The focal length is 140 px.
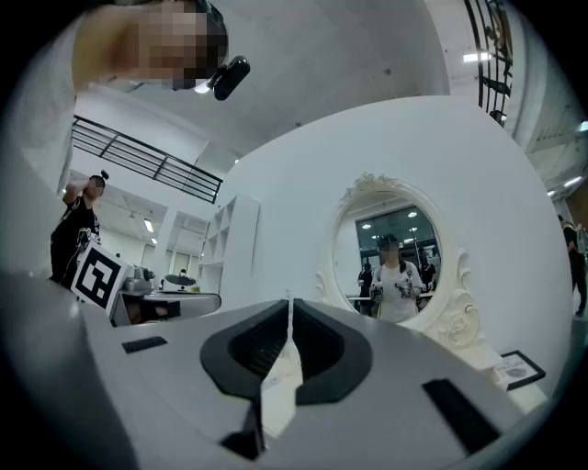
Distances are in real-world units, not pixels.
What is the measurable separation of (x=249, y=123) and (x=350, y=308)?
551.3cm

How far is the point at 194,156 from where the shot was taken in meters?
3.422

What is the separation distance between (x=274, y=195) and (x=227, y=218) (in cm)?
51.6

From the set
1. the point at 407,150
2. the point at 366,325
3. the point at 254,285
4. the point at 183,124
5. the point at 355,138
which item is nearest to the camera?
the point at 366,325

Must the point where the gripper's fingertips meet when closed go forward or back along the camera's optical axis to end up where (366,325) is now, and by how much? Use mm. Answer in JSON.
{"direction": "back", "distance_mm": 44}

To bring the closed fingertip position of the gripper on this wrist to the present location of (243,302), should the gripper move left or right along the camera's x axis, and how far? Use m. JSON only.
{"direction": "left", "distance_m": 0.408}

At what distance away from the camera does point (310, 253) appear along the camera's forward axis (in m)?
0.757

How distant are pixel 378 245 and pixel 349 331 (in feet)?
1.969

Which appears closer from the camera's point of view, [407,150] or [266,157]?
[407,150]

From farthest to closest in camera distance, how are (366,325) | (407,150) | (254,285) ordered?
(254,285) → (407,150) → (366,325)

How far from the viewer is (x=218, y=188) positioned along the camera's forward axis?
3522mm

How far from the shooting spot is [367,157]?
66.6cm

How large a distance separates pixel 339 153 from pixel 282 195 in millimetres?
543

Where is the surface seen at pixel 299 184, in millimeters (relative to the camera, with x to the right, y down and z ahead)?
(25, -365, 1022)

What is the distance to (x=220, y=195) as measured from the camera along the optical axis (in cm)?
288.9

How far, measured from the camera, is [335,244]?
2.252ft

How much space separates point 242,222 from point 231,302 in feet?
2.194

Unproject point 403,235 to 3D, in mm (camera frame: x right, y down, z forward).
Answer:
(446, 14, 490)

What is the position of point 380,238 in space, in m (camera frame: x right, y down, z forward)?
(0.375, 0.027, 0.557)

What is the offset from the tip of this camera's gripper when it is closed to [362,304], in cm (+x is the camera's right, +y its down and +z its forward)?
(28.9, 25.3, 40.9)

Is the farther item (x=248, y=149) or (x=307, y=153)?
(x=248, y=149)

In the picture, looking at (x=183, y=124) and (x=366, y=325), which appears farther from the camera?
(x=183, y=124)

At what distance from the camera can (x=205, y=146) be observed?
3.722 meters

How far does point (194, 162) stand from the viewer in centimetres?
339.3

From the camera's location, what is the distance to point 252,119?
3.765 m

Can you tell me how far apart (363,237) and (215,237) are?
4.678 ft

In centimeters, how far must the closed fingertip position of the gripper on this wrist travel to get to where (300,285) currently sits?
66.9
